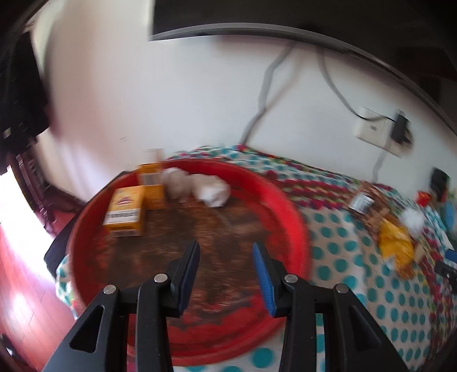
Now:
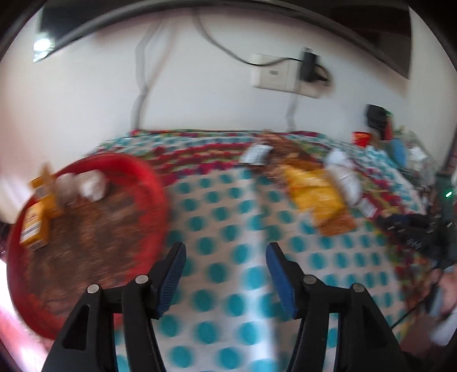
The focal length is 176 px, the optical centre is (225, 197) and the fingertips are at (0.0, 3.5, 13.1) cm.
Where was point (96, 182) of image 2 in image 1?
[222, 190]
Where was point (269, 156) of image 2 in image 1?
[370, 207]
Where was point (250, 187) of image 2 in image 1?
[353, 230]
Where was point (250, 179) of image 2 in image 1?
[351, 223]
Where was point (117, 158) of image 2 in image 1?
[240, 172]
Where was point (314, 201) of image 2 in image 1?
[397, 251]
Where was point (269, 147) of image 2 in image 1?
[372, 200]
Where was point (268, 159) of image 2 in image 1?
[368, 210]
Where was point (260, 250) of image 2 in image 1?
[362, 281]
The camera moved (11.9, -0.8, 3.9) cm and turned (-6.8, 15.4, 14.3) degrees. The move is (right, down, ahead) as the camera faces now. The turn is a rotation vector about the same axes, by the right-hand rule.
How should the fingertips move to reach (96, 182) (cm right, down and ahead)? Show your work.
In image 1: (222, 190)
Lens distortion: too large to triangulate
Estimated depth ≈ 22.0 cm
Right of the camera ≈ -20.1 cm
Down from the camera ≈ -2.4 cm
Offset = (right, down, depth) - fingertips = (-20.1, -2.4, 22.0) - (0.0, 3.5, 13.1) = (-20.1, -5.9, 8.9) cm
If I closed now, would that point be between the fingertips? no
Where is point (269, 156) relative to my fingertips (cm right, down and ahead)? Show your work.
In image 1: (370, 207)
Lens distortion: too large to triangulate
Estimated depth ≈ 27.1 cm
Right of the camera ≈ 7.1 cm
Down from the camera ≈ -6.7 cm
Offset = (right, down, depth) - fingertips = (7.1, -6.7, 27.1) - (0.0, 3.5, 13.1) = (7.1, -10.2, 14.0) cm
If I closed now, would that point be between the fingertips? no
